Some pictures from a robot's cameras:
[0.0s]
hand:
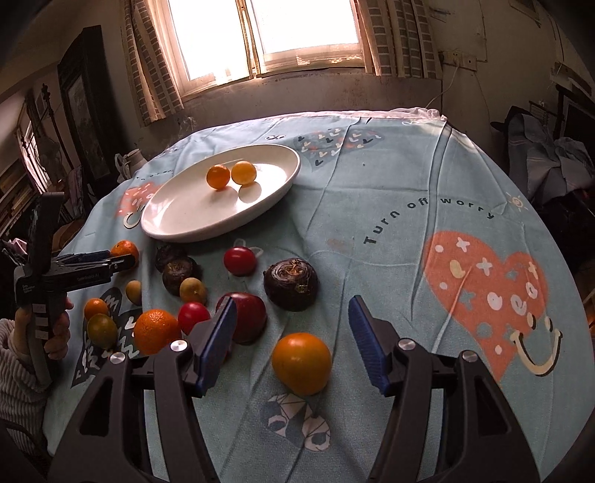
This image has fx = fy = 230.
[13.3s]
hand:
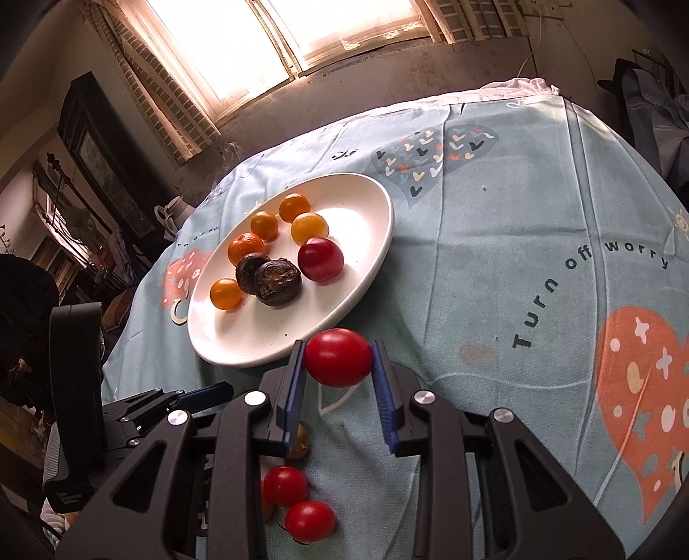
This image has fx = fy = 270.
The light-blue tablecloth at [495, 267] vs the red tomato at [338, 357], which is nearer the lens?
The red tomato.
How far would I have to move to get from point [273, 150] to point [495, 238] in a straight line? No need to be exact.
623mm.
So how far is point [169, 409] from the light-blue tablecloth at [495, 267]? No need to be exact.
270mm.
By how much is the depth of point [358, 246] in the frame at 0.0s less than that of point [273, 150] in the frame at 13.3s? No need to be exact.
418mm.
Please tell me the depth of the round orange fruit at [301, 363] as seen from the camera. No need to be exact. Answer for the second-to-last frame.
121mm.
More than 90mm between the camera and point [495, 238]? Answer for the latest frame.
Yes.
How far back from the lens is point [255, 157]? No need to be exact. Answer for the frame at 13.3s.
663mm.
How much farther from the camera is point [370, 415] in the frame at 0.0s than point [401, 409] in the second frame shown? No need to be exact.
30mm.
